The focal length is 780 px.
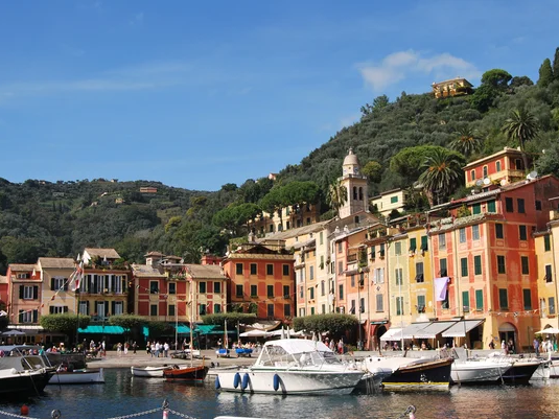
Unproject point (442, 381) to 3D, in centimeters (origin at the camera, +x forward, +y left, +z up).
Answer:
(4370, -918, -971)

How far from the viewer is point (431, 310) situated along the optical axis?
6539cm

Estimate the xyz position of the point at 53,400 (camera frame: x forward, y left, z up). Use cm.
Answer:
(4230, 1224, -1038)

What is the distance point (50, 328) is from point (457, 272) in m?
41.1

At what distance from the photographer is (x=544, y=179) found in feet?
211

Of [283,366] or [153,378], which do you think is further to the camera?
[153,378]

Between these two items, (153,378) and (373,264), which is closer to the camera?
(153,378)

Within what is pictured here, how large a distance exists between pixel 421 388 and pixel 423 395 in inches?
93.2

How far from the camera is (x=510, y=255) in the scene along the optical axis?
61311 millimetres

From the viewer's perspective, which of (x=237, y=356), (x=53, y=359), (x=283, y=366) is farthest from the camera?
(x=237, y=356)

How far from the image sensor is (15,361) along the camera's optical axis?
4275cm

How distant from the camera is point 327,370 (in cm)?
4179

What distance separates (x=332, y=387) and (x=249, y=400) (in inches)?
178

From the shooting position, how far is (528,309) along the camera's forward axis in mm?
61205

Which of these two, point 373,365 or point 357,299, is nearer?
point 373,365

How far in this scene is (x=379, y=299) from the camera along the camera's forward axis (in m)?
72.7

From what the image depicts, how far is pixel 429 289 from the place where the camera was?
6589cm

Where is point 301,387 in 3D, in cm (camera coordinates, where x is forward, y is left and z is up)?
(4215, -119, -963)

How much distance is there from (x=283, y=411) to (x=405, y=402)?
6489 millimetres

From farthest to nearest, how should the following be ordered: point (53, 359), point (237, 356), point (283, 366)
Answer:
1. point (237, 356)
2. point (53, 359)
3. point (283, 366)

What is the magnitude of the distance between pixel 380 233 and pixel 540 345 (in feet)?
68.4

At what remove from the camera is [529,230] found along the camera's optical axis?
62.6 metres

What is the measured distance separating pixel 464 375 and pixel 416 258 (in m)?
22.2
